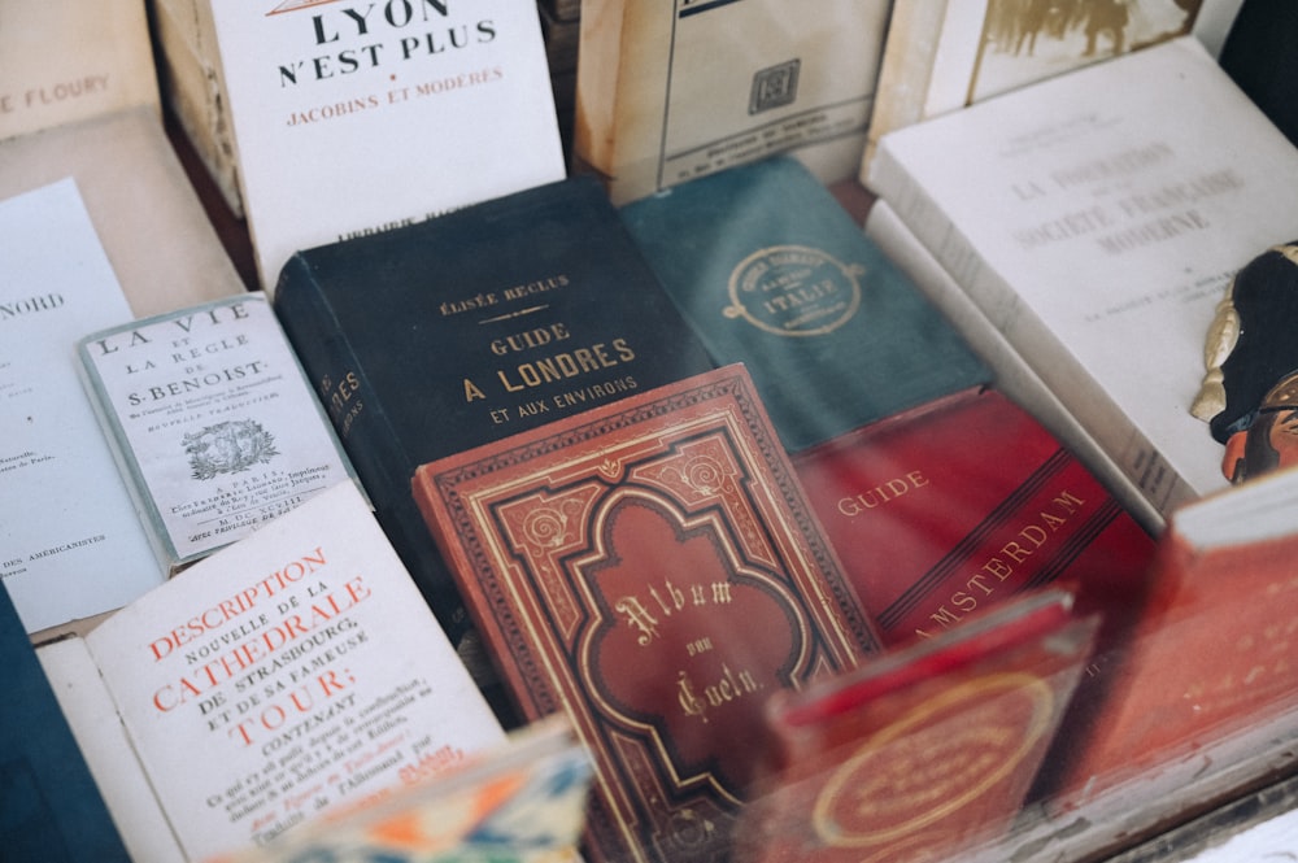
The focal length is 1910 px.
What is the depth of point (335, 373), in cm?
60.2
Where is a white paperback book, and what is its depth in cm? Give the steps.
Position in the image: (210, 423)
Opposite edges: (148, 319), (270, 519)
Span in pixels = √((270 − 148)² + (519 − 319)²) = 234 px
Actual span ≈ 7.3 cm
Depth = focal length × actual span / span in pixels = 1910 × 7.3 / 234 = 59.6 cm
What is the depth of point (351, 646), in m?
0.535
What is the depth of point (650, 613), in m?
0.544
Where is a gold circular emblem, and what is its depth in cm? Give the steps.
Position in the image: (932, 762)
Opposite edges: (818, 835), (1049, 687)
Span in pixels = √((1049 − 818)² + (835 − 687)²) = 274 px
Actual span ≈ 7.0 cm
Depth = focal length × actual span / span in pixels = 1910 × 7.0 / 274 = 48.8 cm
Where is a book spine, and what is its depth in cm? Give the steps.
Position in the image: (365, 435)
Opposite edges: (284, 266), (458, 643)
Span in pixels = √((458 − 284)² + (643 − 266)²) = 415 px
Actual span ≈ 12.8 cm
Depth = focal length × actual span / span in pixels = 1910 × 12.8 / 415 = 58.9 cm
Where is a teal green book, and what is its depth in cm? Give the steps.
Position in the image: (798, 300)
Opposite edges: (658, 194), (928, 401)
Span in pixels = √((928 − 658)² + (401 − 194)²) = 340 px
Actual span ≈ 11.9 cm
Depth = focal length × actual span / span in pixels = 1910 × 11.9 / 340 = 66.8 cm
